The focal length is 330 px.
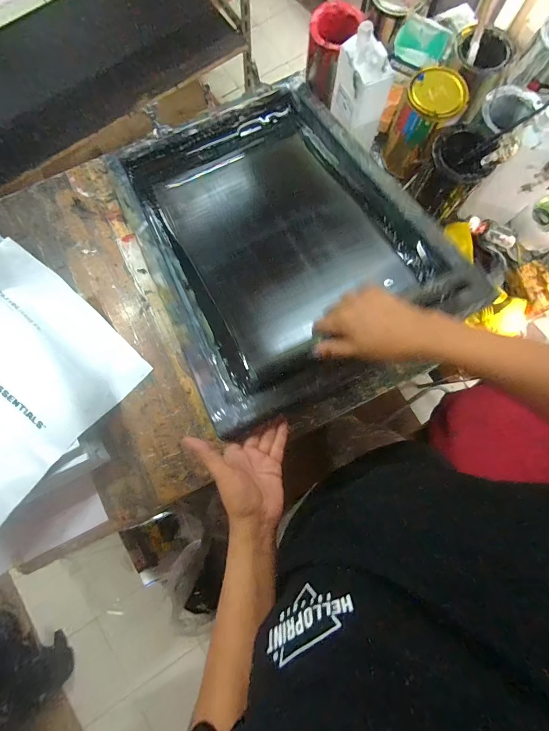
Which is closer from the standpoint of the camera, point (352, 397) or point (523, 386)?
point (523, 386)

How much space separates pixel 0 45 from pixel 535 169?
1.680m

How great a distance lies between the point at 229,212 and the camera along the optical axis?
0.641 m

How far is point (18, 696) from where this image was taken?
126.5 cm

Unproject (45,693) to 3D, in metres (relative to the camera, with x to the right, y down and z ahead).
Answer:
(-0.895, 1.285, 1.291)

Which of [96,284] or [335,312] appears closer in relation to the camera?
[335,312]

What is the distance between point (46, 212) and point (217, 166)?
38.7cm

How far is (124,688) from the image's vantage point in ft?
4.565

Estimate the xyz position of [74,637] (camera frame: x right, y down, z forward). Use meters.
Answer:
(-0.837, 1.140, 1.384)

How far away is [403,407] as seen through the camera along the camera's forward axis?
146.9 centimetres

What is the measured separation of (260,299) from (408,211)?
282mm

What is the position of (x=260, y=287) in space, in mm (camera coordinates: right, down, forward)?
(-25, -136, 579)

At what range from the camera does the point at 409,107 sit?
59.4 cm

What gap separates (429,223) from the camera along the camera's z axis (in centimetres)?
53.5

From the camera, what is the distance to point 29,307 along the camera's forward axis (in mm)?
609

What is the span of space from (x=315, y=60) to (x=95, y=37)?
1.071 m

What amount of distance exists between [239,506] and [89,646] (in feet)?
5.298

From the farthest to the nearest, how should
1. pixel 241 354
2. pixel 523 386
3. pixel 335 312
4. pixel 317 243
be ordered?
pixel 317 243 → pixel 241 354 → pixel 335 312 → pixel 523 386

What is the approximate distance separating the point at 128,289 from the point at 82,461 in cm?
35.0

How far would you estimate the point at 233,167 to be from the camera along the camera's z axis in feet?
2.276

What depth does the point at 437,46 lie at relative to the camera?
62.8cm

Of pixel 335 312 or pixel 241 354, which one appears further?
pixel 241 354

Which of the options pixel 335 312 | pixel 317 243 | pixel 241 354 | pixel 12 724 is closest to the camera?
pixel 335 312
